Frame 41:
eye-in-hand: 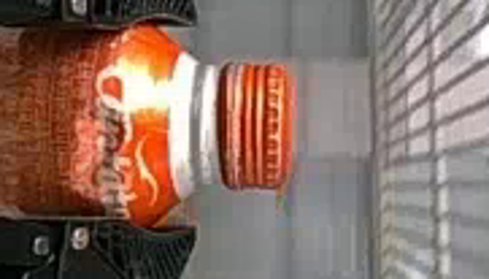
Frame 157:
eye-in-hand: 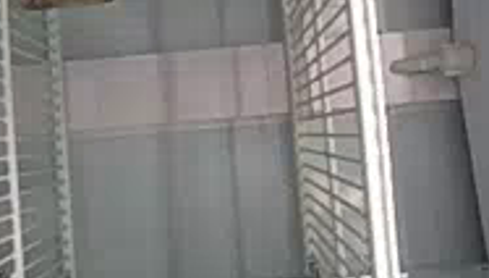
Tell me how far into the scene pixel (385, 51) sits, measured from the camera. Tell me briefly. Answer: The camera's distance to pixel (385, 51) comes out to 67.0 cm.
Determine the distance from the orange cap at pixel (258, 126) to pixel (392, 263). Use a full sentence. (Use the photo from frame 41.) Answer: Taking depth into account, the orange cap at pixel (258, 126) and pixel (392, 263) are 34.7 cm apart.
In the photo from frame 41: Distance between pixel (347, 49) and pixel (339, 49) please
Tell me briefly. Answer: Going straight from pixel (347, 49) to pixel (339, 49) covers 0.7 cm.
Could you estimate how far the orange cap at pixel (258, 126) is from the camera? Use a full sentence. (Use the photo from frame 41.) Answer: From the lens, the orange cap at pixel (258, 126) is about 15.3 cm away.
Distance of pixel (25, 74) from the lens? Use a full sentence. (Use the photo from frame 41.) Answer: Relative to the camera, pixel (25, 74) sits at a depth of 15.4 cm.
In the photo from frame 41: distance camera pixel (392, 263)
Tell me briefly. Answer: The image puts pixel (392, 263) at a depth of 46.4 cm.
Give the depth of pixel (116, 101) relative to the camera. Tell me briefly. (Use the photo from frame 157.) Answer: Pixel (116, 101) lies at roughly 66.3 cm from the camera.
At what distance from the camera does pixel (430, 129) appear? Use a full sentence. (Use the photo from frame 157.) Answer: From where the picture was taken, pixel (430, 129) is about 68.4 cm away.
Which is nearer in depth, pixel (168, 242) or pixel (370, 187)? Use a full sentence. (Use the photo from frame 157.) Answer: Measured from the camera, the closer of pixel (168, 242) and pixel (370, 187) is pixel (370, 187).
